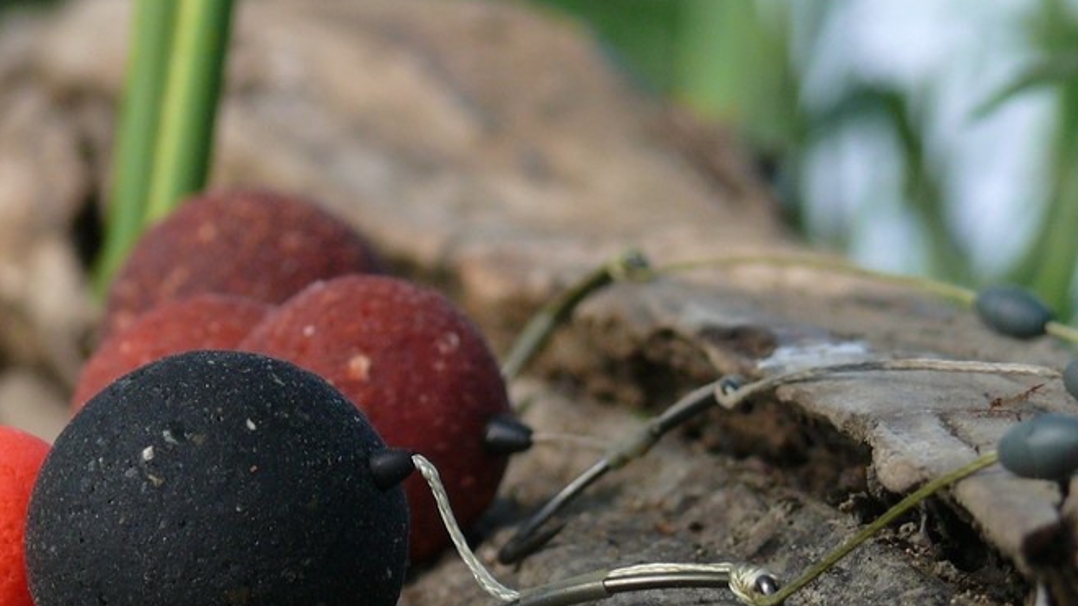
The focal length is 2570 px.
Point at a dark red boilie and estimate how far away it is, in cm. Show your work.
Pixel: (404, 381)
Opposite edges: (322, 285), (497, 492)
Apparent span = √((497 - 322)² + (492 - 285)²) = 271 px
Physical span ≈ 1.7 cm
Depth = focal length × physical span / apparent span = 2570 × 1.7 / 271 = 16.1 cm
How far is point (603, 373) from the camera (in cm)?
18.6
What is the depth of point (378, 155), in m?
0.228
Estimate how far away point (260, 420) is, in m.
0.138
